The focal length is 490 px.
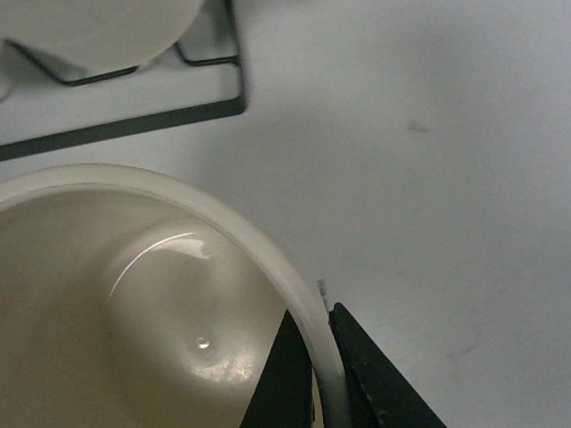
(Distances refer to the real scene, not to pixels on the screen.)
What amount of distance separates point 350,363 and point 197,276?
82mm

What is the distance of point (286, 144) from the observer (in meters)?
0.229

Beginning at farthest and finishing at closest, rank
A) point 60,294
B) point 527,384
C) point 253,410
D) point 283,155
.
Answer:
point 283,155 → point 527,384 → point 60,294 → point 253,410

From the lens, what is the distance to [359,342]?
84mm

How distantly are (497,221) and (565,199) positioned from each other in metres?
0.029

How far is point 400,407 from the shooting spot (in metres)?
0.072

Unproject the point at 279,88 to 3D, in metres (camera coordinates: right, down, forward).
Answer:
(-0.003, -0.061, 0.238)

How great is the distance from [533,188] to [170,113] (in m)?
0.168

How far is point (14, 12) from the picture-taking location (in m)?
0.117

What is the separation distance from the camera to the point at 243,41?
0.247 meters

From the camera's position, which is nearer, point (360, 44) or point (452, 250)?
point (452, 250)

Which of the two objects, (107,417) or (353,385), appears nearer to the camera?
(353,385)

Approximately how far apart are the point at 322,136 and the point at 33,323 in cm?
14.7

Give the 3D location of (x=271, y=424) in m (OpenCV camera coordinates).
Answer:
(-0.002, 0.029, 0.067)

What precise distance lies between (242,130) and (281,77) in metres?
0.033

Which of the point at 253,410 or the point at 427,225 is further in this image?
the point at 427,225

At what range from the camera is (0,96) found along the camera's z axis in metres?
0.247

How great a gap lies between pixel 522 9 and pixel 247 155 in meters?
0.149

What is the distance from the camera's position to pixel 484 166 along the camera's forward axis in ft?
0.715

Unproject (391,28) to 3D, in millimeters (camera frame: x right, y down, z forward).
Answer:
(52, -91, 240)

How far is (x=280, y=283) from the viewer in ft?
0.269

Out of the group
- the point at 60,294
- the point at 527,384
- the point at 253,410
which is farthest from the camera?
the point at 527,384

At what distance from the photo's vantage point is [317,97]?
234 millimetres
